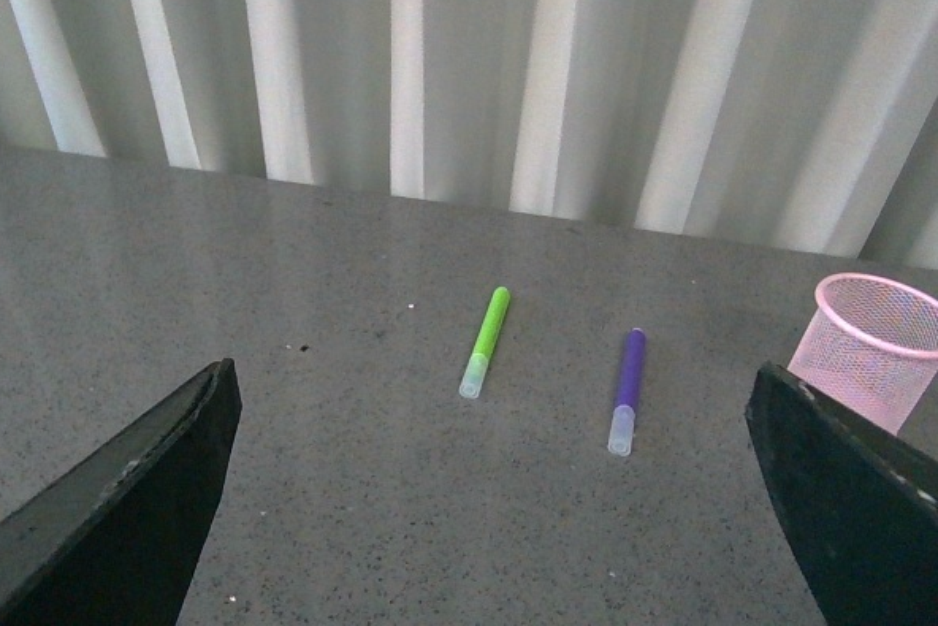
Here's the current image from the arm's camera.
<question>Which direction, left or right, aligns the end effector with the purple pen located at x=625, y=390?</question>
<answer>In this image, the purple pen located at x=625, y=390 sits on the gripper's right.</answer>
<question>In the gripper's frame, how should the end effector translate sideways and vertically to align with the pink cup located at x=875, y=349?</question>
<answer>In the gripper frame, pointing the fingers straight at the pink cup located at x=875, y=349 calls for a shift of 27.7 cm right and 18.4 cm down.</answer>
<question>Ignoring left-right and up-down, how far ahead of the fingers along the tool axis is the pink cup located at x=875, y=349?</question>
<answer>Along the tool axis, the pink cup located at x=875, y=349 sits beyond the tool tip by 24.0 cm.</answer>
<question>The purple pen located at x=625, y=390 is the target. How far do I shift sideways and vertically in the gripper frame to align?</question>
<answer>To line the gripper up with the purple pen located at x=625, y=390 in its own frame, it should move 13.9 cm right and 25.8 cm down.</answer>
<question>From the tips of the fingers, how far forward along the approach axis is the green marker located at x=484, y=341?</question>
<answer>Ignoring sideways offset, the green marker located at x=484, y=341 is ahead of the fingertips along the approach axis by 33.5 cm.</answer>
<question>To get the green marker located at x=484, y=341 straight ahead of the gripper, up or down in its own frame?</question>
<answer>In the tool frame, the vertical direction toward the green marker located at x=484, y=341 is down.</answer>
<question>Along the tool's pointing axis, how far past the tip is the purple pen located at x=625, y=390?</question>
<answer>Depth-wise, along the approach, the purple pen located at x=625, y=390 lies in front of the fingers by 28.4 cm.</answer>
